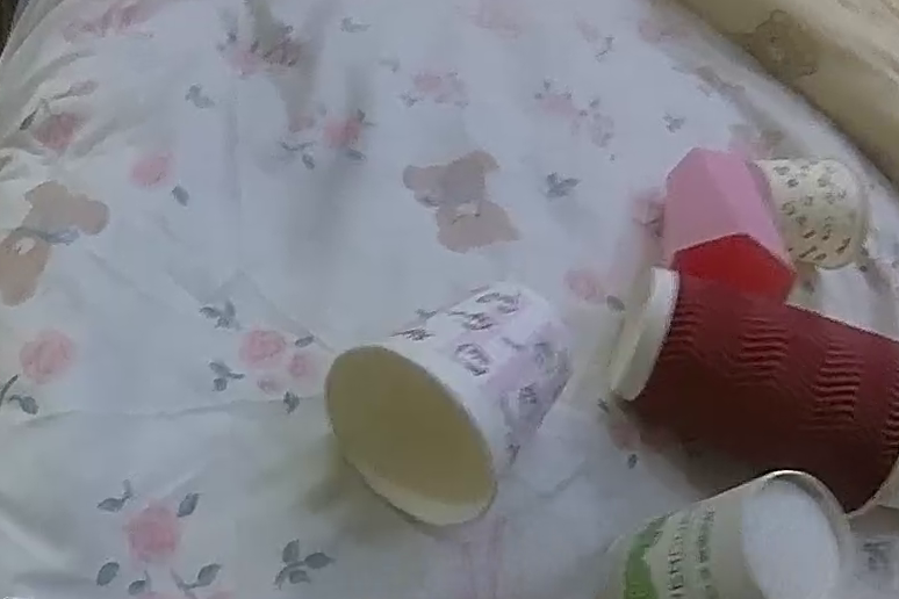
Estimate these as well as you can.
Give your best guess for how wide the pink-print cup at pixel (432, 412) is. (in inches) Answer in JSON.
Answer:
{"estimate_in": 2.3}
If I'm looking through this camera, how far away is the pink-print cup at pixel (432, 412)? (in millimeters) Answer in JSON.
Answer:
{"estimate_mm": 218}
